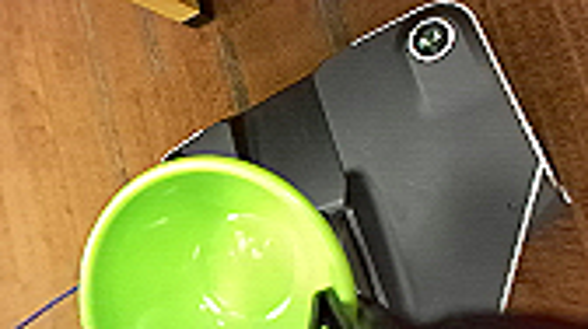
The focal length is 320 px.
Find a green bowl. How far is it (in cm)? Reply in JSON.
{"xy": [211, 253], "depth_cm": 16.8}
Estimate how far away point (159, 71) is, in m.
1.07
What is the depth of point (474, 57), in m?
0.41
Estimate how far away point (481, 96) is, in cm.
40.9
